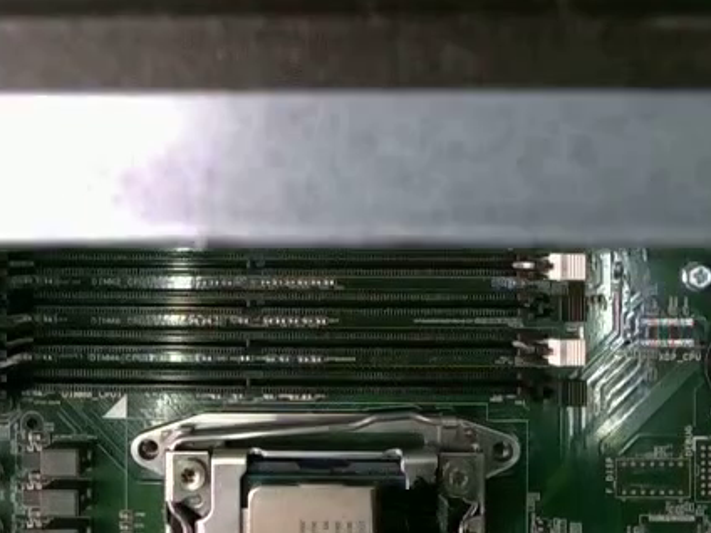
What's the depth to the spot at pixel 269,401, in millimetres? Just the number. 178
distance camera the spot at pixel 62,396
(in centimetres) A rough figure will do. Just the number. 18
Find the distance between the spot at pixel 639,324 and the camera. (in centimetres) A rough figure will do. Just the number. 18
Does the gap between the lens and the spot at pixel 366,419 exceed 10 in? No.
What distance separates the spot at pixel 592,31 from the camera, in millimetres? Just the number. 28
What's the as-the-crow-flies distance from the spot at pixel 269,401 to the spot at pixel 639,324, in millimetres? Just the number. 101
